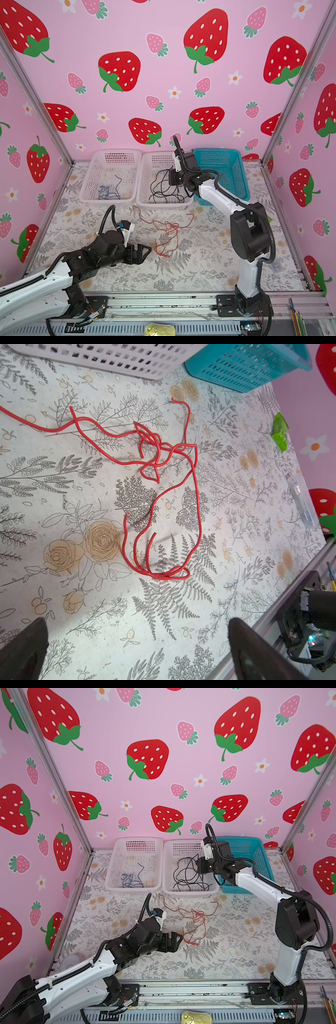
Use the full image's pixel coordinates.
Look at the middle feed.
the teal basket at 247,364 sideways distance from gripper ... Right by 17.2 centimetres
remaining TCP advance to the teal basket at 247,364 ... 31.0 centimetres
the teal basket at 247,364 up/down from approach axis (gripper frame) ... Up by 15.7 centimetres
